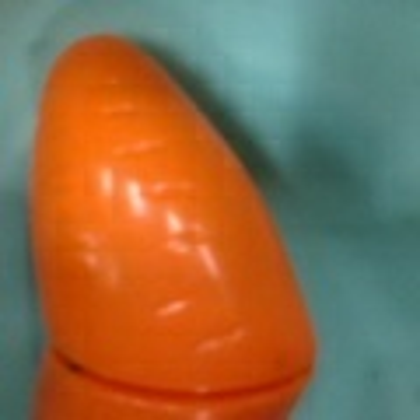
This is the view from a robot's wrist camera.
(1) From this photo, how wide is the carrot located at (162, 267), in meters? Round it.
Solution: approximately 0.03 meters
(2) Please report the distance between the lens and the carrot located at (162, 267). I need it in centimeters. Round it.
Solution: approximately 6 centimeters
